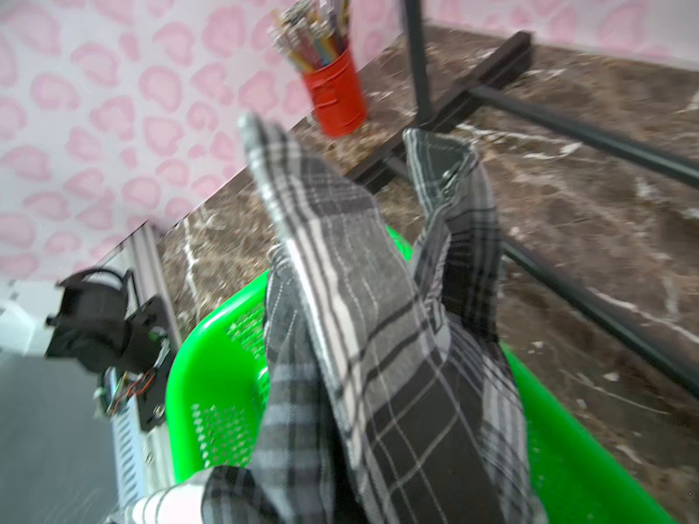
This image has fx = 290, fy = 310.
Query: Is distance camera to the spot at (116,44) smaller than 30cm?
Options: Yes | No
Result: No
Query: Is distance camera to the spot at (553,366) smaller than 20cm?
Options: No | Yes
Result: No
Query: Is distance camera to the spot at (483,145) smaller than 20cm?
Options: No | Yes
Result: No
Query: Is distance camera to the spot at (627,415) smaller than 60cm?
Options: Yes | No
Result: Yes
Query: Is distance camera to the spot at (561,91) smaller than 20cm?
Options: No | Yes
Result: No
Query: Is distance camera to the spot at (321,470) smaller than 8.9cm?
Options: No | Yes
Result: Yes
